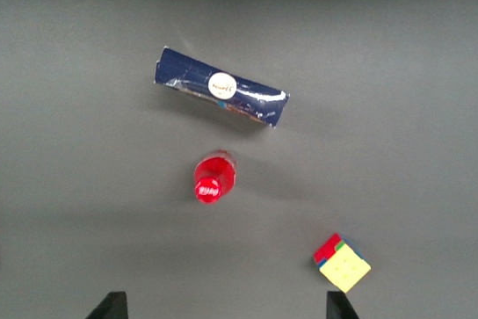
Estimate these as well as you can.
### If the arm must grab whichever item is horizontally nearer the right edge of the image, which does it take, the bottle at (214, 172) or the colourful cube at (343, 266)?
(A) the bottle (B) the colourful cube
B

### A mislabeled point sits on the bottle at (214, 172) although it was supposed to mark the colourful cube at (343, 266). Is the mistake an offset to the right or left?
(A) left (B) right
A

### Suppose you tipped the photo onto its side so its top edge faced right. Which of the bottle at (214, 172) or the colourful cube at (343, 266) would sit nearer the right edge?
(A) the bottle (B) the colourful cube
A

